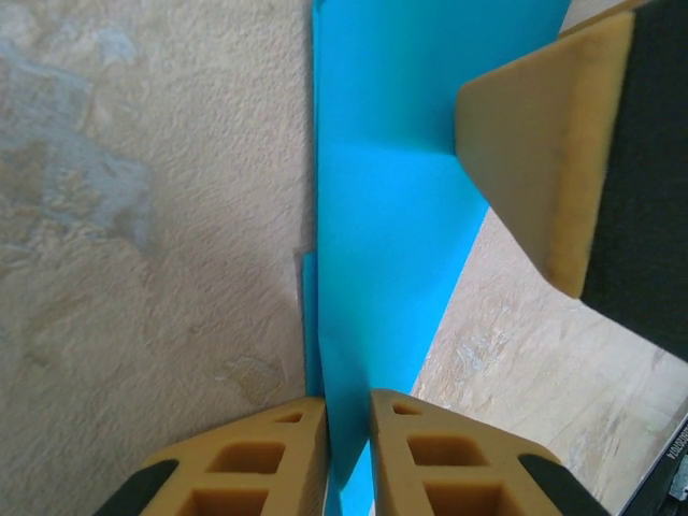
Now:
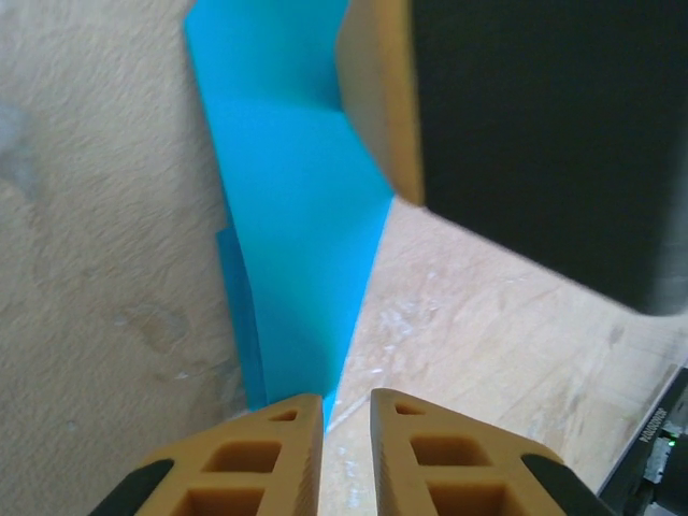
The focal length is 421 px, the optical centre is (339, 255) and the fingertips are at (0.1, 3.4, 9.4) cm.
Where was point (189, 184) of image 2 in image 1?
[296, 230]
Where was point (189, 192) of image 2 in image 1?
[295, 239]
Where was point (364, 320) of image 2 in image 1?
[441, 358]
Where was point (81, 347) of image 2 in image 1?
[182, 405]
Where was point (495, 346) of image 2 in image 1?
[552, 374]
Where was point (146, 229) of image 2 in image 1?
[251, 281]
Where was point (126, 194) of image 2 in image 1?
[235, 245]
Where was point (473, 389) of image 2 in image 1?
[528, 417]
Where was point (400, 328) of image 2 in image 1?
[471, 363]
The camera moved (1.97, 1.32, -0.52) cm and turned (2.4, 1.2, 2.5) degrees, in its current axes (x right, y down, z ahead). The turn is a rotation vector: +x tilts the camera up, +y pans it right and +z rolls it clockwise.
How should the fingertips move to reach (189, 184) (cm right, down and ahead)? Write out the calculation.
In image 1: (296, 230)
Lens distortion: small
With the camera's turn undone = (296, 230) rotated by (-2.4, -1.2, -2.5) degrees = (286, 250)
Disparity in x = 286 - 189 = 97 px
Pixels from centre = 286 - 339 = -53 px
Depth = (focal length × move right - pixels from centre × move ahead) / disparity = (421 × 1.97 - (-53) × (-0.52)) / 97 = (829.37 - 27.56) / 97 = 801.81 / 97 = 8.3 cm
Right of the camera = (x - centre x) × depth / focal length = (189 - 339) × 8.3 / 421 = -3.0 cm
Down from the camera = (y - centre y) × depth / focal length = (184 - 255) × 8.3 / 421 = -1.4 cm
From the fingertips = (right, down, depth) - fingertips = (-3.0, -1.4, 8.3) - (0.1, 3.4, 9.4) = (-3.1, -4.8, -1.1) cm
Between the fingers? no
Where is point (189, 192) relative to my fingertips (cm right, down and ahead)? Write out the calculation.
In image 1: (295, 239)
Lens distortion: small
With the camera's turn undone = (295, 239) rotated by (-2.4, -1.2, -2.5) degrees = (286, 259)
Disparity in x = 286 - 189 = 97 px
Pixels from centre = 286 - 339 = -53 px
Depth = (focal length × move right - pixels from centre × move ahead) / disparity = (421 × 1.97 - (-53) × (-0.52)) / 97 = (829.37 - 27.56) / 97 = 801.81 / 97 = 8.3 cm
Right of the camera = (x - centre x) × depth / focal length = (189 - 339) × 8.3 / 421 = -3.0 cm
Down from the camera = (y - centre y) × depth / focal length = (192 - 255) × 8.3 / 421 = -1.2 cm
From the fingertips = (right, down, depth) - fingertips = (-3.0, -1.2, 8.3) - (0.1, 3.4, 9.4) = (-3.1, -4.6, -1.1) cm
Between the fingers? no
